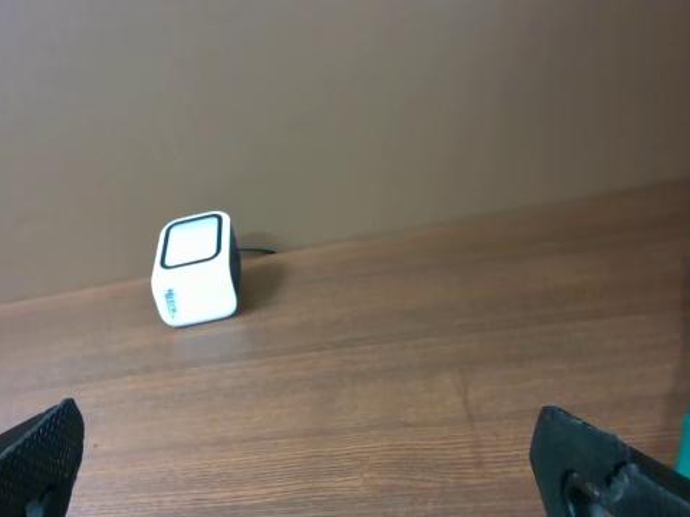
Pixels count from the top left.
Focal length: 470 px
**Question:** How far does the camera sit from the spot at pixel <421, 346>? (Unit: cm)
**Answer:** 40.8 centimeters

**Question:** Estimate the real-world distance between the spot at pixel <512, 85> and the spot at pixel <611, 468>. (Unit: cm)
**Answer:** 55.8 centimeters

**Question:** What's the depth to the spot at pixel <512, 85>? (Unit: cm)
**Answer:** 55.7 centimeters

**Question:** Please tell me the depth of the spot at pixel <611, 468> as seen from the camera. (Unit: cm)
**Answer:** 7.4 centimeters

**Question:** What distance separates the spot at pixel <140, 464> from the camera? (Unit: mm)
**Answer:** 339 millimeters

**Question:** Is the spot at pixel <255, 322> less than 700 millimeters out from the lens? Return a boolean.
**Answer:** true

